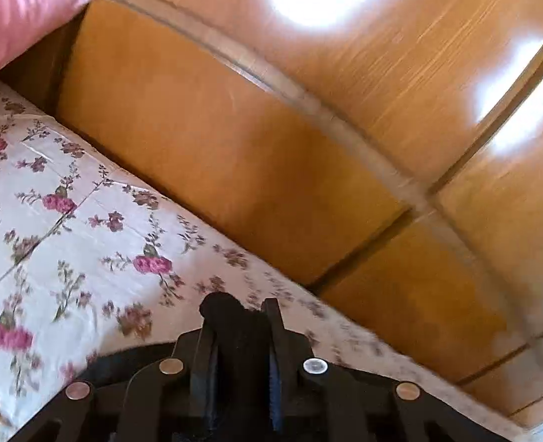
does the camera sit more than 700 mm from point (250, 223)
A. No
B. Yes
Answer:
A.
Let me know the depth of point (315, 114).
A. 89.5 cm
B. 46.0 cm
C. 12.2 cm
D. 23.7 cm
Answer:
D.
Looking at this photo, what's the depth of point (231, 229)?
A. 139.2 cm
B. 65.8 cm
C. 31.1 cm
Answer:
C.
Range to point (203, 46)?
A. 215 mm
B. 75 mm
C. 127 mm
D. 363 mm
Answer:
A.
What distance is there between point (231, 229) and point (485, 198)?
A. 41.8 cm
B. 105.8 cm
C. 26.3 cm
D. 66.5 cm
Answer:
C.
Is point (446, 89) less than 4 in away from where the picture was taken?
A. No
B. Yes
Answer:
A.
